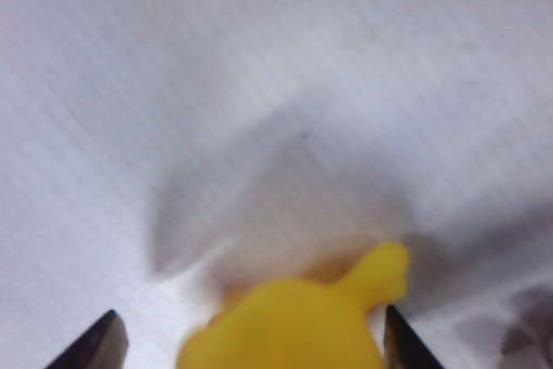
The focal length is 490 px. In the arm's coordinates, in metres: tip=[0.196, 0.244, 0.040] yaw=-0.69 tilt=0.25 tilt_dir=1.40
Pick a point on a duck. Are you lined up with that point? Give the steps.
Duck: pixel (291, 337)
Spot straight below the gripper: (256, 314)
Gap right in the picture ≈ 0.008 m
Gap up in the picture ≈ 0.004 m
Picture right, in the arm's axes = (cos(yaw), sin(yaw)) = (cos(-0.69), sin(-0.69)) = (0.771, -0.637)
Picture up, in the arm's axes = (-sin(yaw), cos(yaw)) = (0.637, 0.771)
Move = gap right × picture right + gap up × picture up = 0.008 × (0.771, -0.637) + 0.004 × (0.637, 0.771) = (0.009, -0.002) m
Target = tip + move = (0.196, 0.244) + (0.009, -0.002) = (0.205, 0.242) m
Distance to move = √(0.009² + (-0.002)²) = 0.009 m
Lined up (within 0.02 m)? 0.009 < 0.02, so yes
